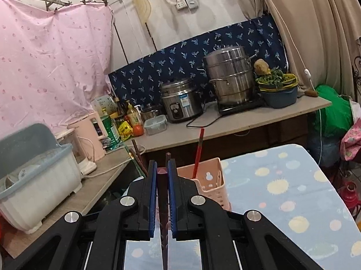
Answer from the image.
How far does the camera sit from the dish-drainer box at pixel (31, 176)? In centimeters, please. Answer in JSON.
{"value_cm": 43}
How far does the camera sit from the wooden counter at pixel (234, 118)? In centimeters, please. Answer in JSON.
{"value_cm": 91}
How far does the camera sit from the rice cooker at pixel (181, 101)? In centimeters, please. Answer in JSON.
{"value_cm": 111}
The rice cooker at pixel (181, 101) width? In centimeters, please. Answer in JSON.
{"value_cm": 24}
